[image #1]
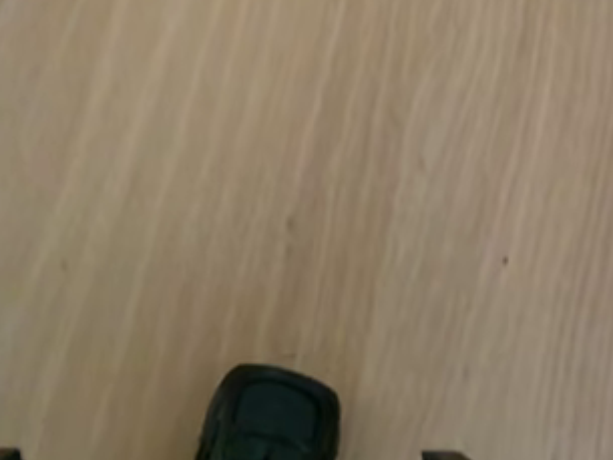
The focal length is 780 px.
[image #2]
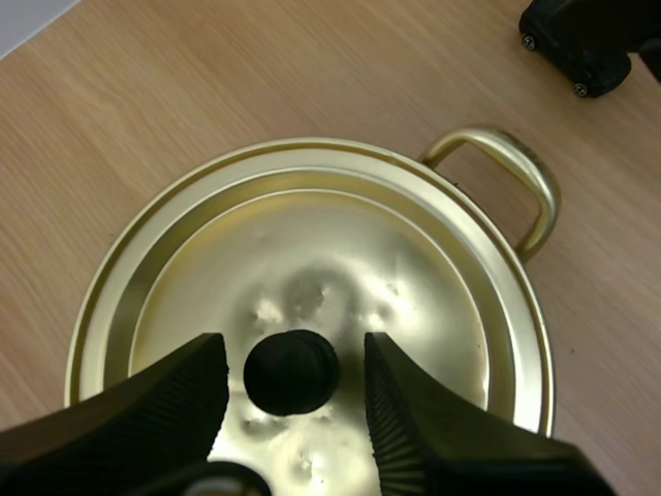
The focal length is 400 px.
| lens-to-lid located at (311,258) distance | 158 mm |
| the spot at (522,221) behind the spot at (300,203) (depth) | 59 mm |
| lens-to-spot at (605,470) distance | 191 mm |
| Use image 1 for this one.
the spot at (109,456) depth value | 169 mm |
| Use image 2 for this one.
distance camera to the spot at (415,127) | 238 mm |
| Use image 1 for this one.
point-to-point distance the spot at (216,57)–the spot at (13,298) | 77 mm |
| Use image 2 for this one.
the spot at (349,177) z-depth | 158 mm |
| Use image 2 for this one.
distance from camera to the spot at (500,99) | 238 mm |
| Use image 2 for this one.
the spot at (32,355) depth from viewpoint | 226 mm |
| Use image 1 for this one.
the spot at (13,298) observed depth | 177 mm |
